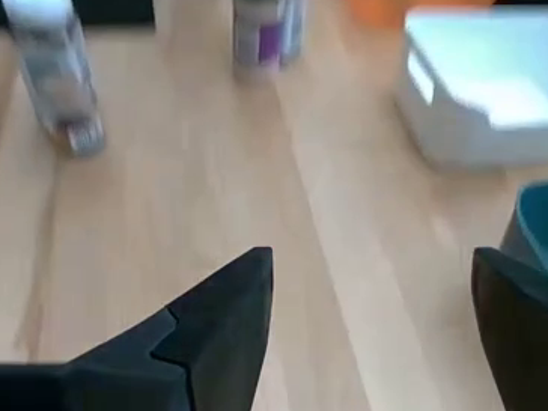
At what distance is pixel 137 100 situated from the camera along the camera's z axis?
45.8 centimetres

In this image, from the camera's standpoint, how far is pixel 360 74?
0.509 m

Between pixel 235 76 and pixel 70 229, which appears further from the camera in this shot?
pixel 235 76

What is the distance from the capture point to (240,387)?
0.083 meters

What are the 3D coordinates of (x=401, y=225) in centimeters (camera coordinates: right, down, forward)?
(10.2, 1.6, 38.3)

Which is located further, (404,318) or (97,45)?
(97,45)

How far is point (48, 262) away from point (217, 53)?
0.274 metres

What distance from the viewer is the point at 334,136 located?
44.4cm

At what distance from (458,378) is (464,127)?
193 mm

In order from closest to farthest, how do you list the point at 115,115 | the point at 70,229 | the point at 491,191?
the point at 70,229 < the point at 491,191 < the point at 115,115

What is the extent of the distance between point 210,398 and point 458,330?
29.9 centimetres

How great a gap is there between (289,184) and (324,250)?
6.9 cm

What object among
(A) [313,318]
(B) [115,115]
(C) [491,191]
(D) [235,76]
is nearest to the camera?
(A) [313,318]

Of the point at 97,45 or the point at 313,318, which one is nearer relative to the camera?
the point at 313,318

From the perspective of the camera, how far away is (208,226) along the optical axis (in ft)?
1.226

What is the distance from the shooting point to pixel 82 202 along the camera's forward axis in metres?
0.381

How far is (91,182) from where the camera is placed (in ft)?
1.292

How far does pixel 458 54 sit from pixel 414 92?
0.321ft

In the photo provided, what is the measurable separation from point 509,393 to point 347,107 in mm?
410

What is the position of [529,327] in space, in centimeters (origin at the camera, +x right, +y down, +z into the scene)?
(4.1, 2.0, 7.6)

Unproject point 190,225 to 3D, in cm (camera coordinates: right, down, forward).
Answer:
(-6.1, 1.4, 37.3)

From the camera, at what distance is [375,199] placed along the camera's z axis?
1.309 ft

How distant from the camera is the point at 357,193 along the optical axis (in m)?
0.402
